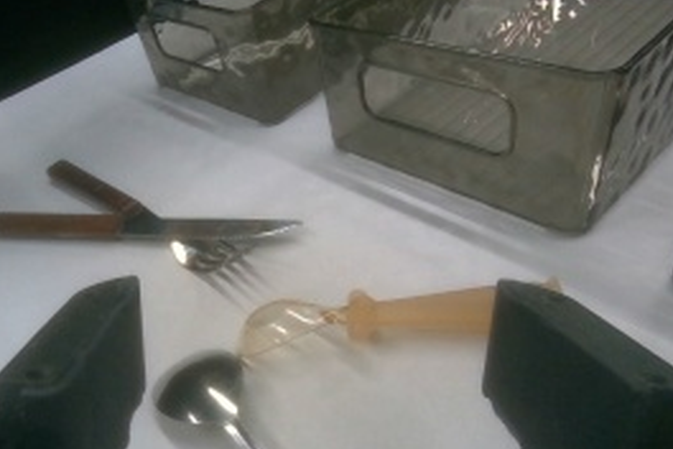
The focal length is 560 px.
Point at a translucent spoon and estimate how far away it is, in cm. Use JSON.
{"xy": [455, 312], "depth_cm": 21.3}
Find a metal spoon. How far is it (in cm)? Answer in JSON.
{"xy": [200, 396], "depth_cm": 21.1}
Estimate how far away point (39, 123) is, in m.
0.452
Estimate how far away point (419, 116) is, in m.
0.317
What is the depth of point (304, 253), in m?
0.273
